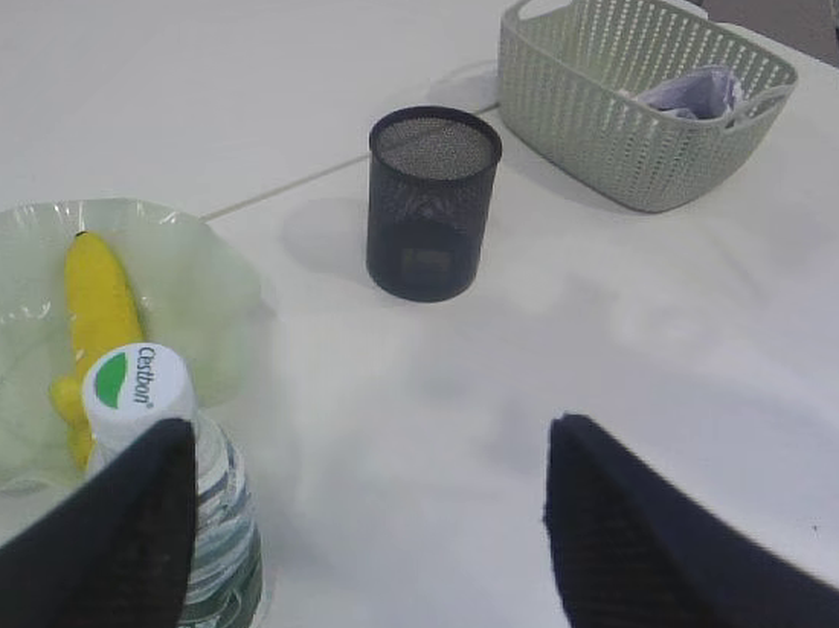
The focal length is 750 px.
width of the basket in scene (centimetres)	21.3
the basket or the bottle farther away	basket
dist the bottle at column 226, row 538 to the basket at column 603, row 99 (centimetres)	41.3
